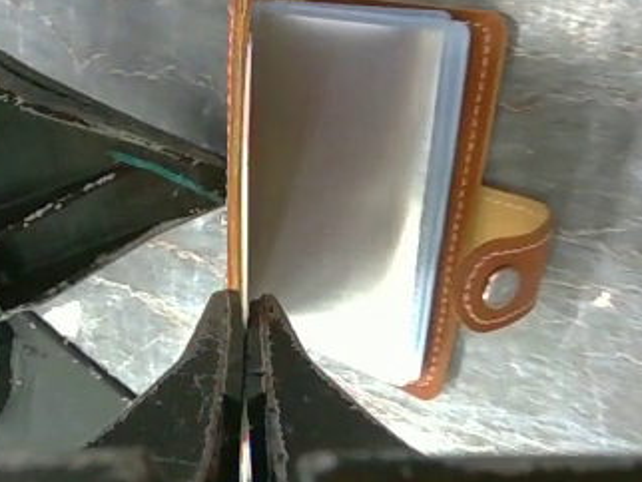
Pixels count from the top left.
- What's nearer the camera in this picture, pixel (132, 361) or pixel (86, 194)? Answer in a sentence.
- Pixel (86, 194) is nearer the lens.
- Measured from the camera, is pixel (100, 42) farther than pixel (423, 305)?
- yes
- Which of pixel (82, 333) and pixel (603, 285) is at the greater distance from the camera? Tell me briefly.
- Pixel (82, 333), I'd say.
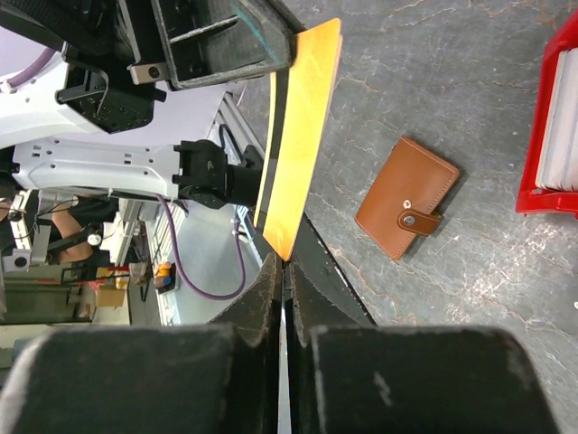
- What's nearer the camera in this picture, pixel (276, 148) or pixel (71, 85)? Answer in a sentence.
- Pixel (276, 148) is nearer the lens.
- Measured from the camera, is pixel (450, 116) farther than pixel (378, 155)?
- no
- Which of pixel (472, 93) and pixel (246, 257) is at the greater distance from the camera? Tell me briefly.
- Pixel (246, 257), I'd say.
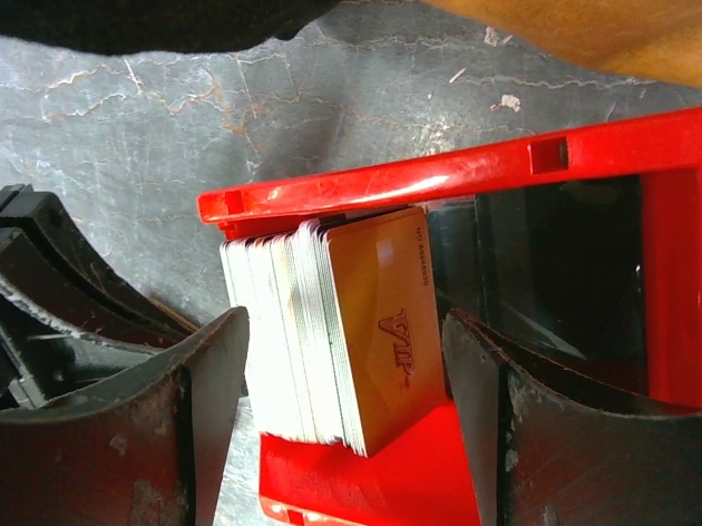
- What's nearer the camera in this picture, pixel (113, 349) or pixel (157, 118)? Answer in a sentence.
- Pixel (113, 349) is nearer the lens.
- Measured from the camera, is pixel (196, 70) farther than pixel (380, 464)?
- yes
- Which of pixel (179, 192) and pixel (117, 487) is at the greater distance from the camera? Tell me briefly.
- Pixel (179, 192), I'd say.
